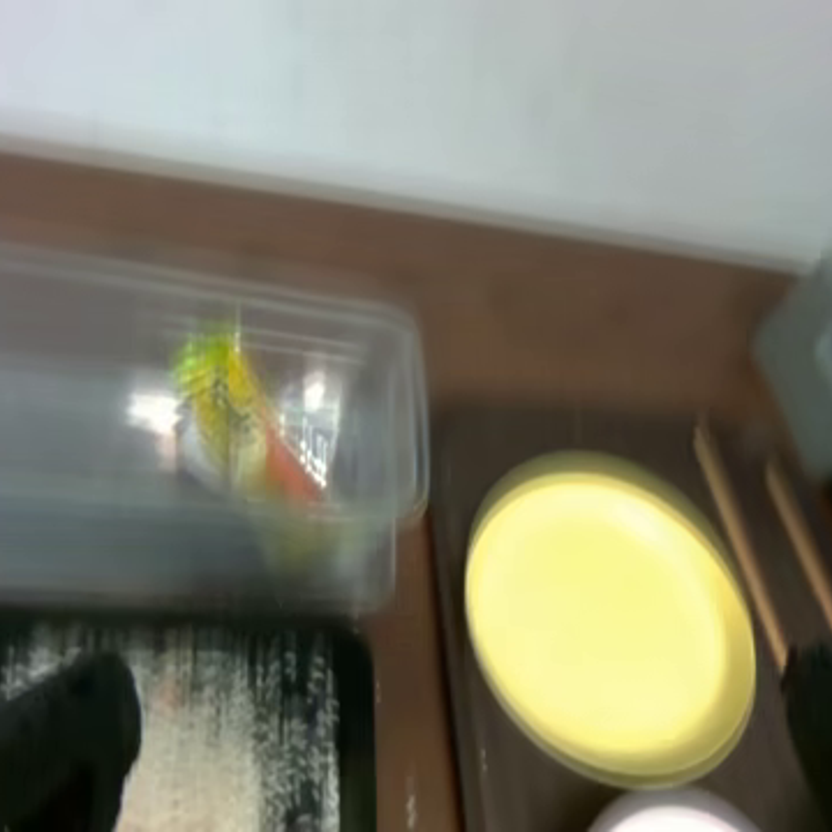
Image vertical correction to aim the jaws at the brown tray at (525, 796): Down
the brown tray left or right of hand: Right
